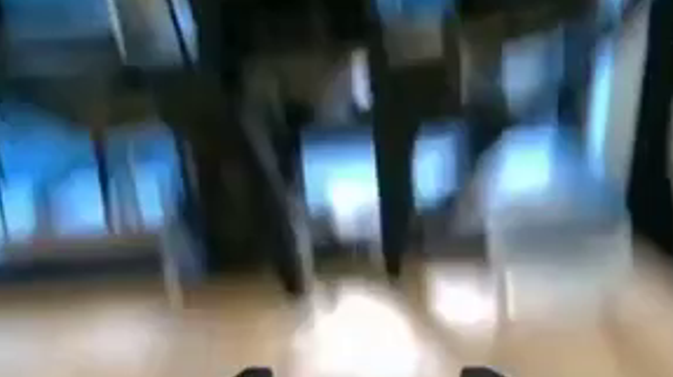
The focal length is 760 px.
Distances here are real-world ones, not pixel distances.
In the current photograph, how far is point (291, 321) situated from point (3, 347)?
223 millimetres

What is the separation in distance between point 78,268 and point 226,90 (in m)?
0.451

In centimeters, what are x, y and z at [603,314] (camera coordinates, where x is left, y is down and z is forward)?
(-20.2, 9.7, 57.6)

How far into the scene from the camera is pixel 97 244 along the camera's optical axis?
0.700 m

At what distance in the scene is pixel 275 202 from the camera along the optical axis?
0.268m

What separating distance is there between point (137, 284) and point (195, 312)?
76mm

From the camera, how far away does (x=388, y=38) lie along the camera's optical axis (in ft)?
0.860

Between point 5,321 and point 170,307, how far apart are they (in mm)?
135

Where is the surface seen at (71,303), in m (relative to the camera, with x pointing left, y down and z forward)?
(0.226, 0.098, 0.629)

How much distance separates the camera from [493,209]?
0.748 m

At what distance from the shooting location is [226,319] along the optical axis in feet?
1.965

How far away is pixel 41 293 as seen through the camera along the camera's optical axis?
0.645 meters

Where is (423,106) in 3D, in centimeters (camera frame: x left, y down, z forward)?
(-3.0, -2.8, 26.9)

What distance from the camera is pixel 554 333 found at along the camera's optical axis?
1.844 ft

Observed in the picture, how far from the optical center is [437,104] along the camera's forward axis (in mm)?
269

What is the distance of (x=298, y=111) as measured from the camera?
0.271 metres

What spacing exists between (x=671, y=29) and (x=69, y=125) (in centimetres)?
51.4

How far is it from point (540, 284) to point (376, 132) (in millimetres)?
332
